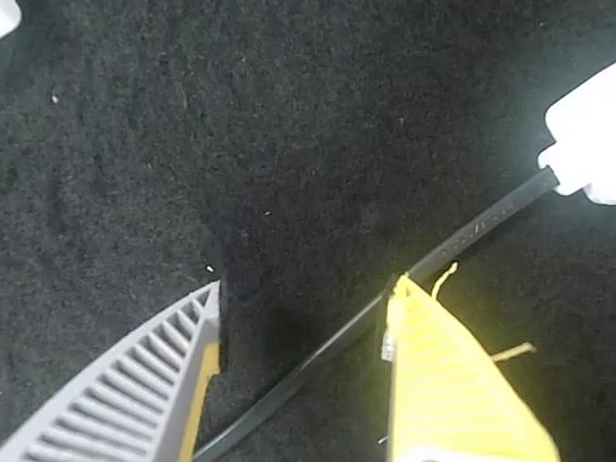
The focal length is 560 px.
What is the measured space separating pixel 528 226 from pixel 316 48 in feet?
0.23

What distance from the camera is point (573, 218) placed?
0.15m

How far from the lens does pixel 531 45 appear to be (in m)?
0.15

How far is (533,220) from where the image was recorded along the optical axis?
0.477 feet

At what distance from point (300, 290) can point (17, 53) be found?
9.2cm

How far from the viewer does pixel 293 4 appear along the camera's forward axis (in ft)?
0.47

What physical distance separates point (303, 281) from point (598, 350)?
0.07m

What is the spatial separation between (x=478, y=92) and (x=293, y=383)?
3.45 inches

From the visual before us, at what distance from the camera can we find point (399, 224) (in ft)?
0.47

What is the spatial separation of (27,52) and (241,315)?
0.09 meters

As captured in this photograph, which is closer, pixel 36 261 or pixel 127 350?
pixel 127 350

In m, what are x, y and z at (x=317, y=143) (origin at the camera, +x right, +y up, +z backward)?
(0.003, 0.022, -0.143)

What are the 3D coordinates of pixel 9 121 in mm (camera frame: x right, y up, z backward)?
(-74, 27, -136)

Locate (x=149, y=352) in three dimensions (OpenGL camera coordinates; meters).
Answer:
(-0.028, -0.021, -0.098)

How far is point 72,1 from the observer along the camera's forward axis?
0.453 ft

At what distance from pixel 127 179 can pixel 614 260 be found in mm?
123

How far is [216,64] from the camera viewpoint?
5.50 inches

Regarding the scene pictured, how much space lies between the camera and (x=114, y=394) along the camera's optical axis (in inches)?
3.48

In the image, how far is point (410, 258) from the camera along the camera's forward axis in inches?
5.63

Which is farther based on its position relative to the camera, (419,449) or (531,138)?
(531,138)
